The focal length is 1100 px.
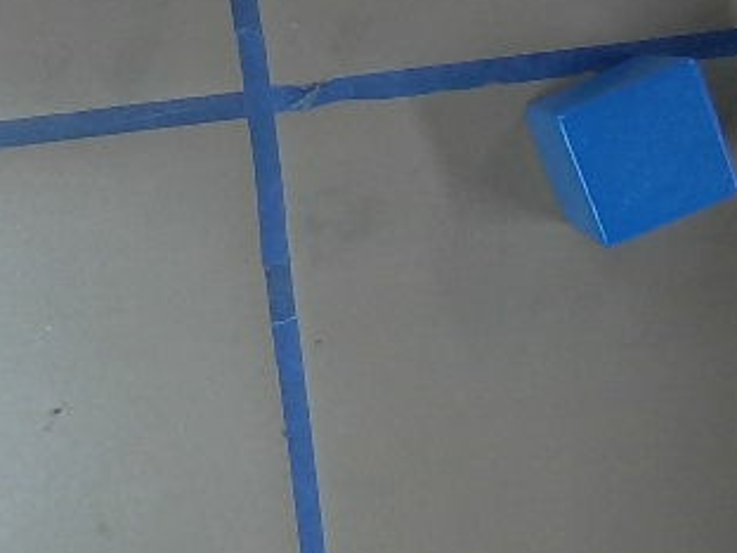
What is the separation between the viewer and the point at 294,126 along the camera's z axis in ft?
1.34

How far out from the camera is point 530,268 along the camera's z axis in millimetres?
428

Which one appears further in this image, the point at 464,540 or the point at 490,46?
the point at 464,540

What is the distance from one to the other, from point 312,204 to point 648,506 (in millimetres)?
184

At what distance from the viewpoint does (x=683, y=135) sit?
1.216 ft

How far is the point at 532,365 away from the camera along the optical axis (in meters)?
0.44

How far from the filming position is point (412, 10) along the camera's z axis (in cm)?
40.4

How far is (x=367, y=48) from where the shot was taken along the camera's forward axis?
0.41 meters

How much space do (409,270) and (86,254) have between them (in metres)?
0.12

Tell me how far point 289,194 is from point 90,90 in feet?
0.27

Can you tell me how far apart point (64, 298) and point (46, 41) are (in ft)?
0.32

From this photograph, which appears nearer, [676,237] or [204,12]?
[204,12]

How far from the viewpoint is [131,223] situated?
1.348ft

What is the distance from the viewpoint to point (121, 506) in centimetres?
43.5

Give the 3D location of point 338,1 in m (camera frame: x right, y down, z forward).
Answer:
(-0.011, -0.100, 0.401)

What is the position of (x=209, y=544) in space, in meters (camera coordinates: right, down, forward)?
(-0.065, 0.109, 0.441)

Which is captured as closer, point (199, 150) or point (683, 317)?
point (199, 150)

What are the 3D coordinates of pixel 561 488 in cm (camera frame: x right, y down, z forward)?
(7.7, 8.5, 44.9)

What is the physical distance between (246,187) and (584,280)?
0.442ft

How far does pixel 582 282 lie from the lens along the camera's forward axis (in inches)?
16.98

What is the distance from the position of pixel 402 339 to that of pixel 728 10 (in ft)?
0.56
